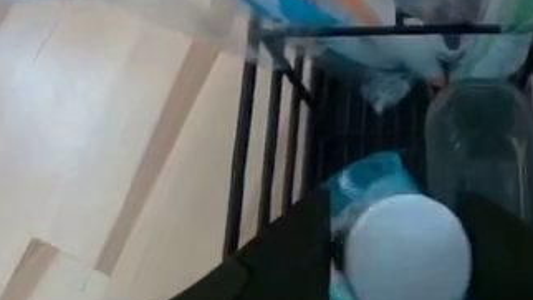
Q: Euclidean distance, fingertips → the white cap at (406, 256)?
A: 0.9 in
